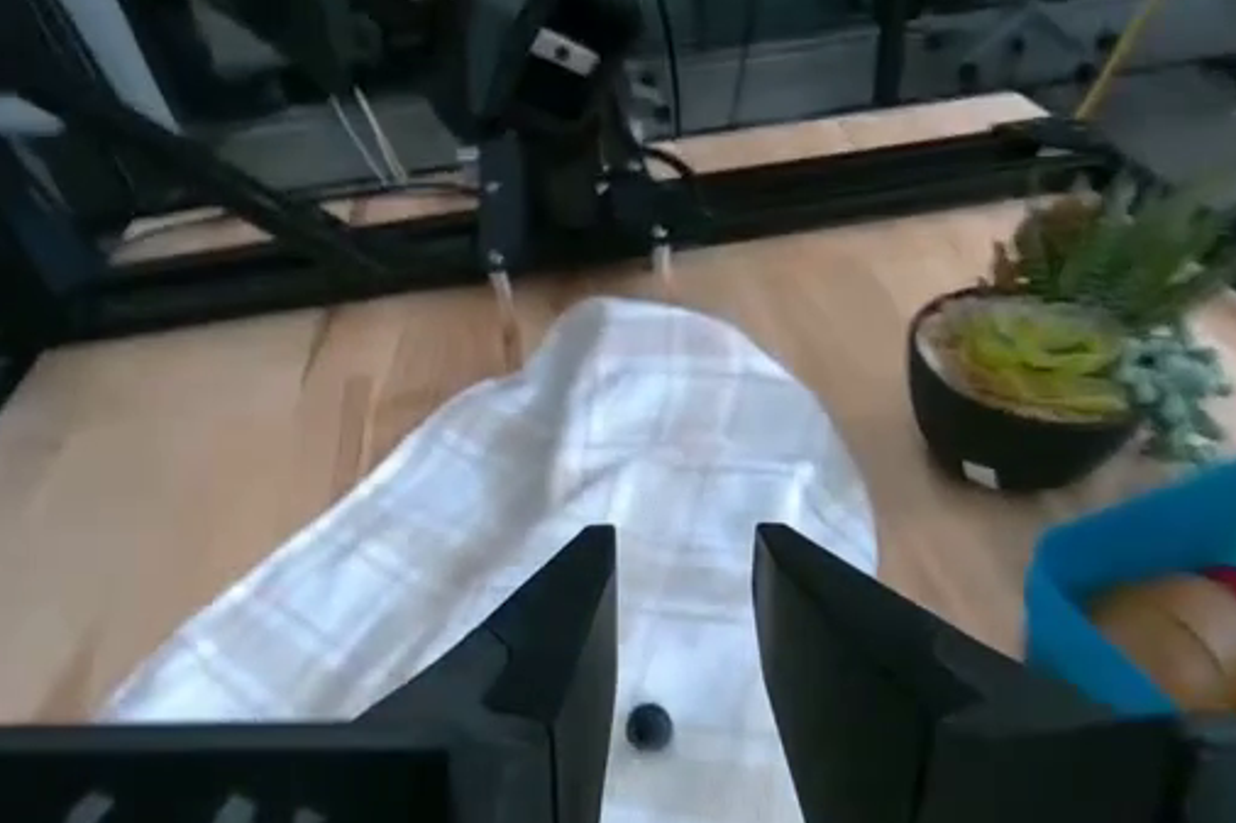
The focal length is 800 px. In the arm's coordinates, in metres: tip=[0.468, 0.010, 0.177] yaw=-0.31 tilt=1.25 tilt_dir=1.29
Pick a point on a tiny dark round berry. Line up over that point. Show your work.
Tiny dark round berry: pixel (648, 726)
Going straight down, the gripper lands: below the image
Gap right in the image ~ -0.016 m
Gap up in the image ~ 0.063 m
Image right, in the arm's axes = (cos(yaw), sin(yaw)) = (cos(-0.31), sin(-0.31)) = (0.952, -0.305)
Image up, in the arm's axes = (-sin(yaw), cos(yaw)) = (0.305, 0.952)
Move = gap right * image right + gap up * image up = -0.016 * (0.952, -0.305) + 0.063 * (0.305, 0.952) = (0.004, 0.065) m
New position = tip + move = (0.468, 0.010) + (0.004, 0.065) = (0.472, 0.075) m
Distance to move = sqrt(0.004**2 + 0.065**2) = 0.065 m
Already lined up (within 0.02 m)? 0.065 >= 0.02, so no
